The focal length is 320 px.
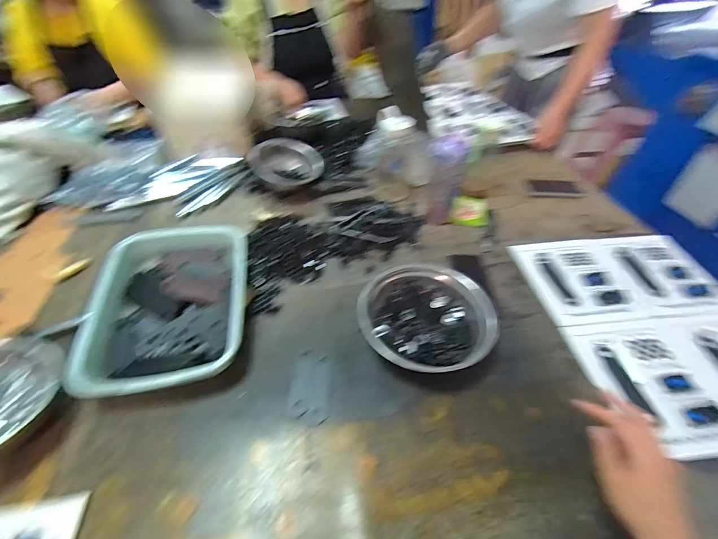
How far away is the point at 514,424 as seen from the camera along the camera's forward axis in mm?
494

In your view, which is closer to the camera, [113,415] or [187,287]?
[113,415]

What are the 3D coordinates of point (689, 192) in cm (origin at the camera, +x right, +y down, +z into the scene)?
(153.6, -35.8, 149.0)

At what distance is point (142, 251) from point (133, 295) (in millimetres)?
89

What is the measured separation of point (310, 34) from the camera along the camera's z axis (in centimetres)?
129.6

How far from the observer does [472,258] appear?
728mm

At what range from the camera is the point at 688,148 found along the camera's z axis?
1.415 m

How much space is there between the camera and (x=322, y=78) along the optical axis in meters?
1.402

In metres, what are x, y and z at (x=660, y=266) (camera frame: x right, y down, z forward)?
(0.653, -0.005, 0.694)

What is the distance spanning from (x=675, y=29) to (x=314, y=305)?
2287 millimetres

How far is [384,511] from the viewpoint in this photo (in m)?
0.407

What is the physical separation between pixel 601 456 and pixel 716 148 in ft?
5.405

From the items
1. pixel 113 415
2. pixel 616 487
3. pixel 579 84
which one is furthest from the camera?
pixel 579 84

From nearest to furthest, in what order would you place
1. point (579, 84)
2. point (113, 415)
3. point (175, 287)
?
1. point (113, 415)
2. point (175, 287)
3. point (579, 84)

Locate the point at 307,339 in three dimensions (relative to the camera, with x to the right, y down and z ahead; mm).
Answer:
(-96, 130, 597)

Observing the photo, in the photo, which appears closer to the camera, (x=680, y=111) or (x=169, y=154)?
(x=169, y=154)

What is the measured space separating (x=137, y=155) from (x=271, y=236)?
2.062ft

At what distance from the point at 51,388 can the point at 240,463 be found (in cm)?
28.6

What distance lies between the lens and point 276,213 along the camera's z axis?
32.09 inches

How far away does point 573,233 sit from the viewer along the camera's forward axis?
78.4 cm

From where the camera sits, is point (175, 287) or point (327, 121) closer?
point (175, 287)

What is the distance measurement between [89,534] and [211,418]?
0.171m

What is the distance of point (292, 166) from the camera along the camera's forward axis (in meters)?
0.924
